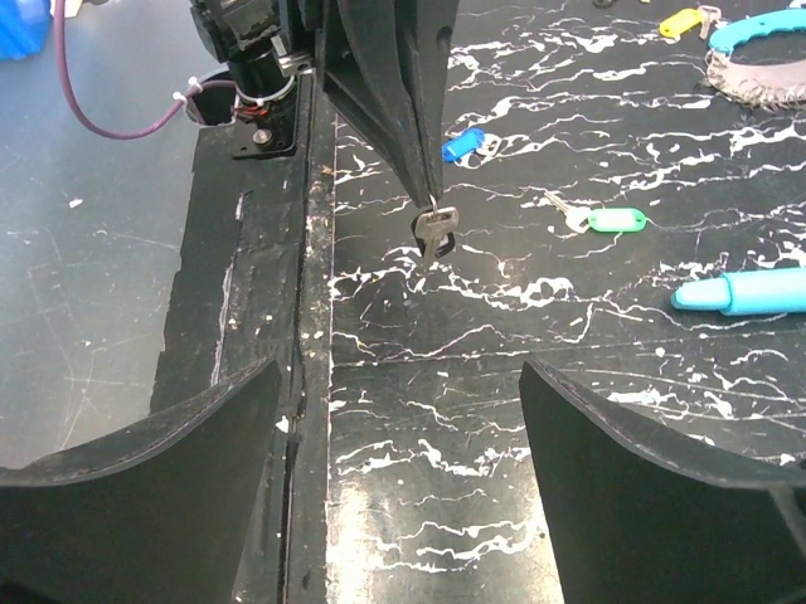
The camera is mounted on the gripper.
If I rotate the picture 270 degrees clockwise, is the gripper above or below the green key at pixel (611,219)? below
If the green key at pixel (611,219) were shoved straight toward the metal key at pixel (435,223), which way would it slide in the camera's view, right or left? left
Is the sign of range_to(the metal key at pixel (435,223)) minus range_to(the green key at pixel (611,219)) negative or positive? negative
